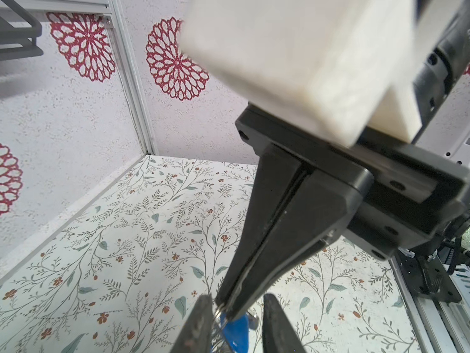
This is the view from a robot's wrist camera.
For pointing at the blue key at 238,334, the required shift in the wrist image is down.
